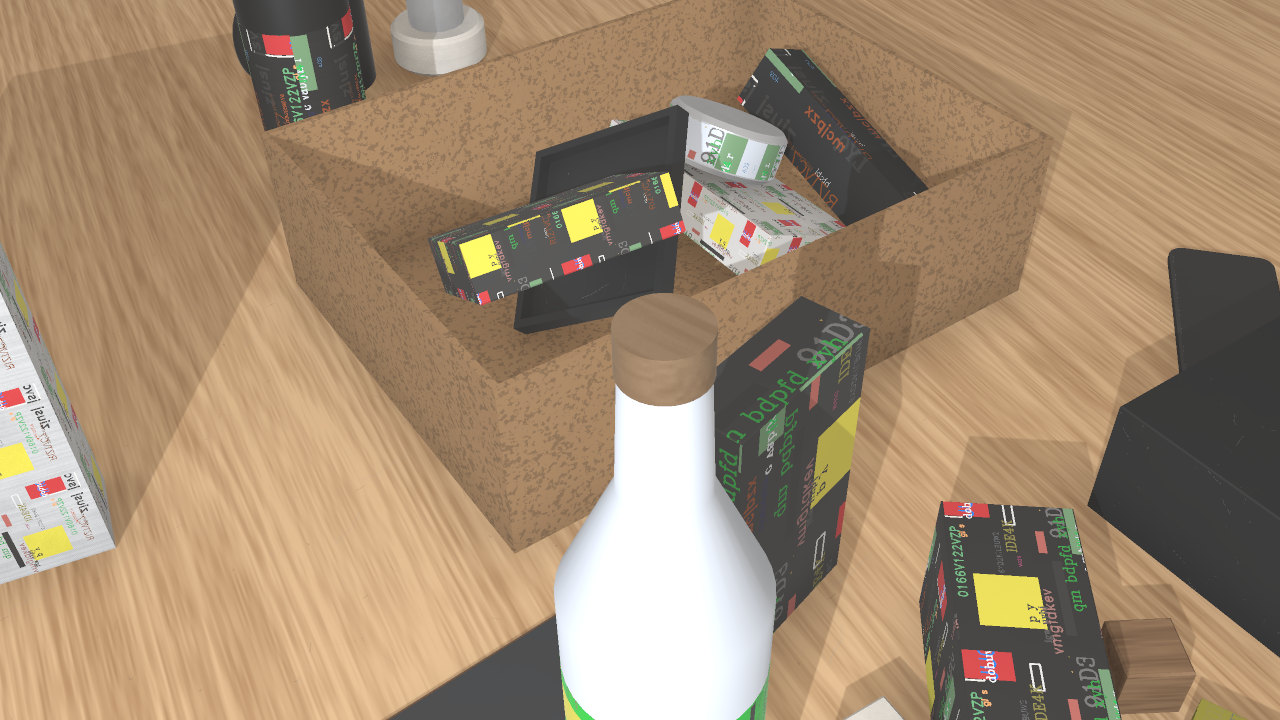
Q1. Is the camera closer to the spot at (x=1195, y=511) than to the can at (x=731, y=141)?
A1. yep

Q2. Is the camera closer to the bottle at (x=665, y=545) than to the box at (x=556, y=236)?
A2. yep

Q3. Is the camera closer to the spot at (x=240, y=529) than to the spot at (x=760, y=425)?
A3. nope

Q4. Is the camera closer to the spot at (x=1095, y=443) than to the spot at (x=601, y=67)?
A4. yep

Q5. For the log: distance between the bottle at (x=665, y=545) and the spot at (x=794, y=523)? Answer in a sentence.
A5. The distance separating the bottle at (x=665, y=545) and the spot at (x=794, y=523) is roughly 0.219 m.

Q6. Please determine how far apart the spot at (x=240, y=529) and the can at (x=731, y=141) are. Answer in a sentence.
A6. The Euclidean distance from the spot at (x=240, y=529) to the can at (x=731, y=141) measures 0.390 m.

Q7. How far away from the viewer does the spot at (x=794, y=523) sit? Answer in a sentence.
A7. Relative to the camera, the spot at (x=794, y=523) sits at a depth of 0.583 m.

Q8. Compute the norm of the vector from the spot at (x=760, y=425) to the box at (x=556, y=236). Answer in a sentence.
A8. From the spot at (x=760, y=425) to the box at (x=556, y=236) it is 0.202 m.

